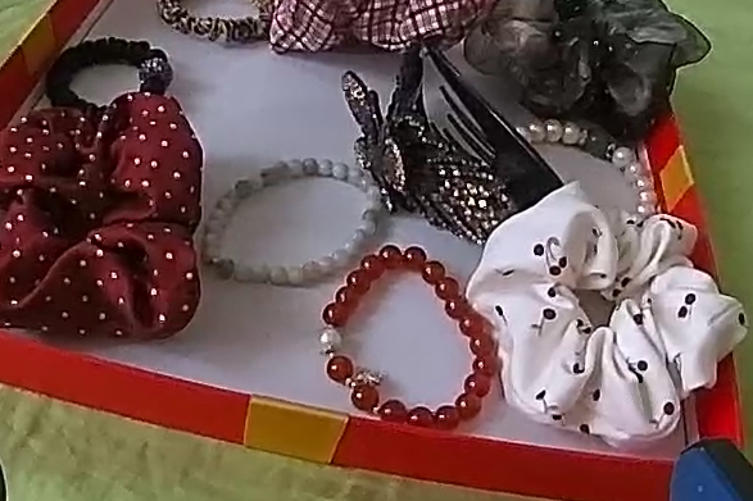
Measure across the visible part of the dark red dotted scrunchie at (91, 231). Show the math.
Actual span ≈ 6.3 cm
Edge pixels: (1, 209), (199, 218)
Span in pixels = √((199 - 1)² + (218 - 209)²) = 198 px
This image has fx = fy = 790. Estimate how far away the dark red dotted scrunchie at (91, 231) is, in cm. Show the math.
Distance = focal length · actual span / span in pixels = 790 · 6.3 / 198 = 25.1 cm
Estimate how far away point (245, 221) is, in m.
0.27
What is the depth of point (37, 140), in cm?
24.3
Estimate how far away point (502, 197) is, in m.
0.25
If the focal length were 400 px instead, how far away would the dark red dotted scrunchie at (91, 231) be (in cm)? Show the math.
Distance = focal length · actual span / span in pixels = 400 · 6.3 / 198 = 12.7 cm
